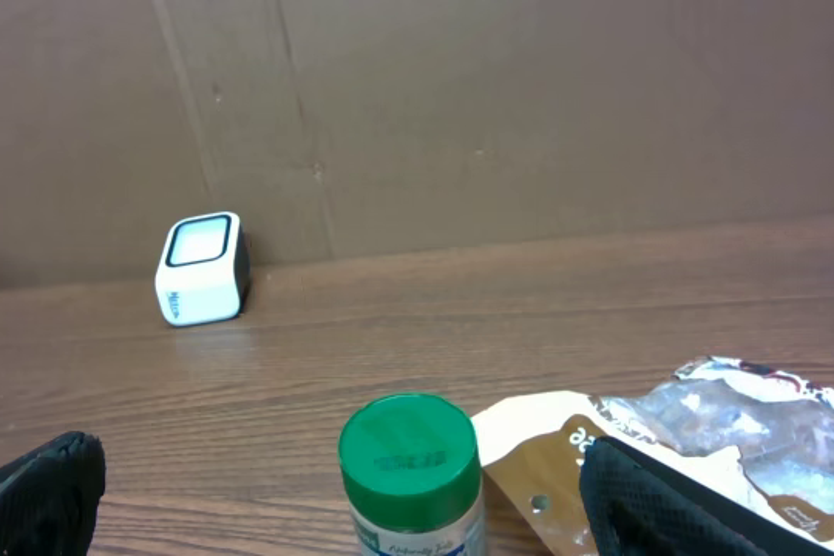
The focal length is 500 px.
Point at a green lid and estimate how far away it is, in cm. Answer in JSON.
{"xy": [408, 457], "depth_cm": 22.3}
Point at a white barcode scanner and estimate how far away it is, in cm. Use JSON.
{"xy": [203, 271], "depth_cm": 54.0}
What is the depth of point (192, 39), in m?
0.565
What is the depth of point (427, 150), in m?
0.572
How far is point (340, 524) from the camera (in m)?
0.297
